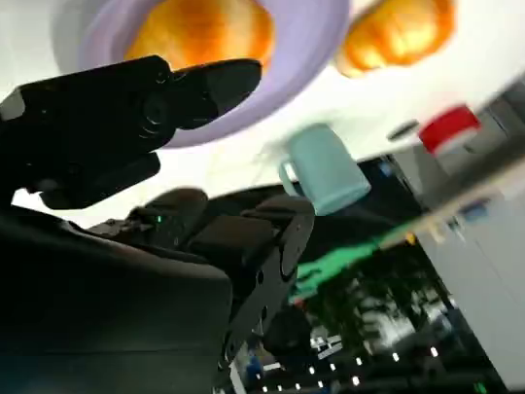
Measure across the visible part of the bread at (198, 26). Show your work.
Actual span ~ 8.0 cm
Edge pixels: (140, 27), (274, 25)
Apparent span = sqrt((274 - 140)**2 + (27 - 25)**2) = 134 px
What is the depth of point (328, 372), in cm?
455.3
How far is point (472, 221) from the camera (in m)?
2.148
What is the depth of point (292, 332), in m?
3.114
